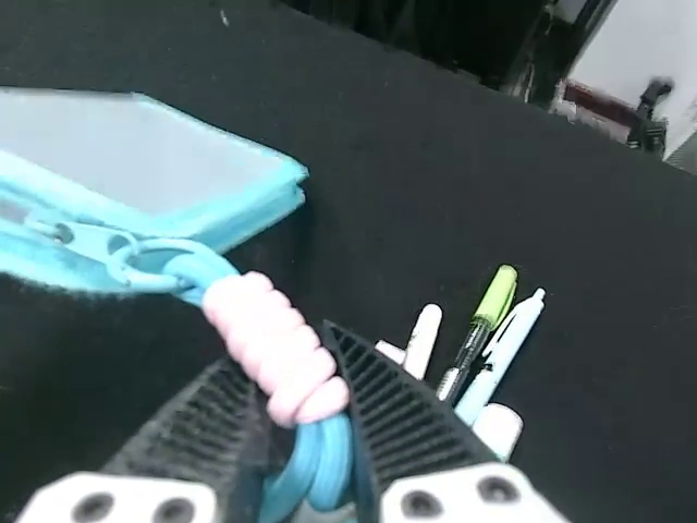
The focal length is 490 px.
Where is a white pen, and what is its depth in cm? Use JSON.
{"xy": [502, 349], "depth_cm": 27.3}
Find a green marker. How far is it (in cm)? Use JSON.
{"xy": [494, 305], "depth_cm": 28.3}
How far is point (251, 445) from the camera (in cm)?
9.0
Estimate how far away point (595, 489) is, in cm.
24.6
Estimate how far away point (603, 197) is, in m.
0.351
